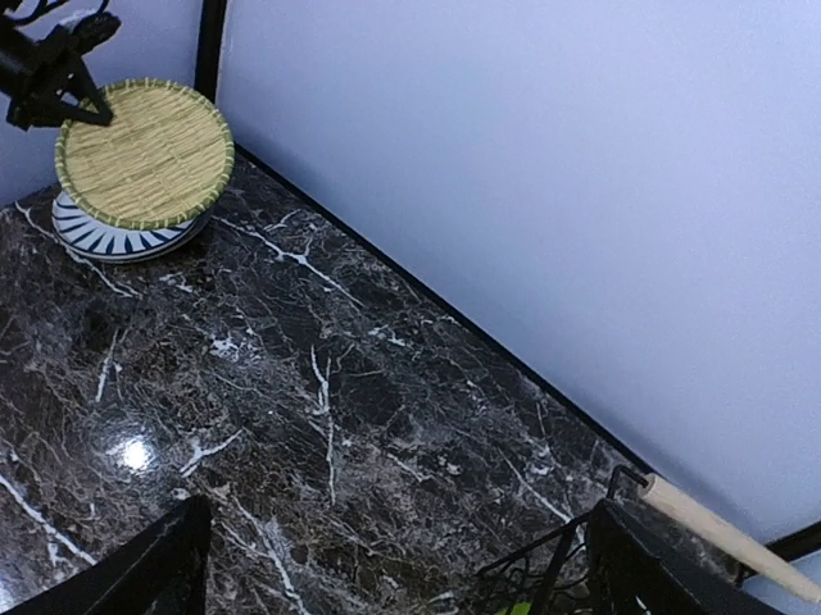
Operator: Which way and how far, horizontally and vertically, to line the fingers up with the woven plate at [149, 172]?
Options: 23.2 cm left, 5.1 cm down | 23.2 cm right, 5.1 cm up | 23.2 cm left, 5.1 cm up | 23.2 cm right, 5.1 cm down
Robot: 23.2 cm left, 5.1 cm up
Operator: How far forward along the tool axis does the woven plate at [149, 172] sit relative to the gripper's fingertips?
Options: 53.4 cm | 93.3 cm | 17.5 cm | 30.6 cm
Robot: 30.6 cm
